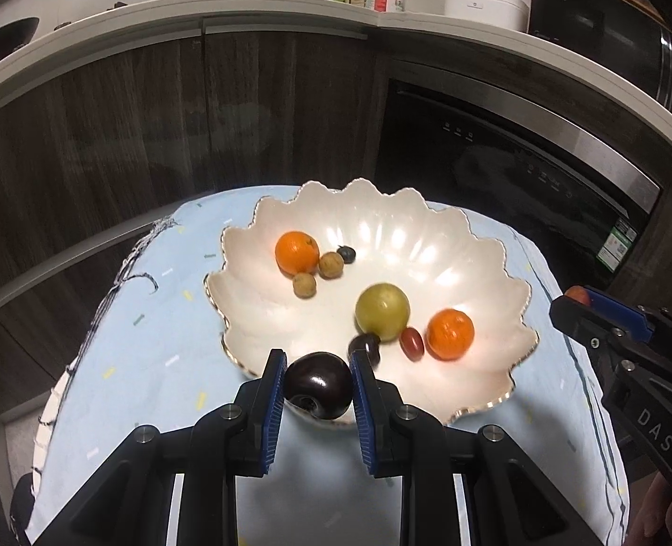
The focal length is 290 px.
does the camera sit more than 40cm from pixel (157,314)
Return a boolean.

False

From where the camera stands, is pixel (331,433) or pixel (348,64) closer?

Pixel (331,433).

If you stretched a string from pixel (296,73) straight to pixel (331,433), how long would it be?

~57.4cm.

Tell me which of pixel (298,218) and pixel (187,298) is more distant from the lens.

Pixel (298,218).

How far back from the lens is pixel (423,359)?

~24.0cm.

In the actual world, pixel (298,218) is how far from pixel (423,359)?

~19.2cm.

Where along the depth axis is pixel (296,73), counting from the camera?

~46.1cm.

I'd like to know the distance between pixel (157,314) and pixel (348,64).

~59.2cm.

